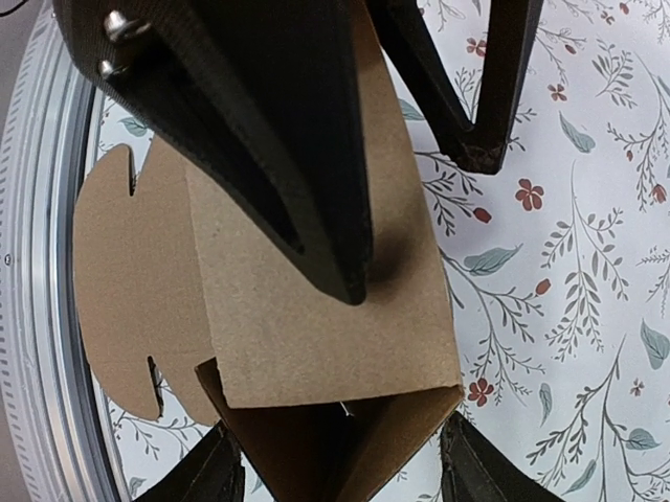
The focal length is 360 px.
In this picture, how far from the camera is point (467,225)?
6.7 in
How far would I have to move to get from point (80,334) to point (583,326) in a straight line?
13.2 in
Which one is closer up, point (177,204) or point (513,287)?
point (513,287)
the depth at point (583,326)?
6.1 in
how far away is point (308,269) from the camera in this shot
2.8 in
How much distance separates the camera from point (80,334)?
8.7 in
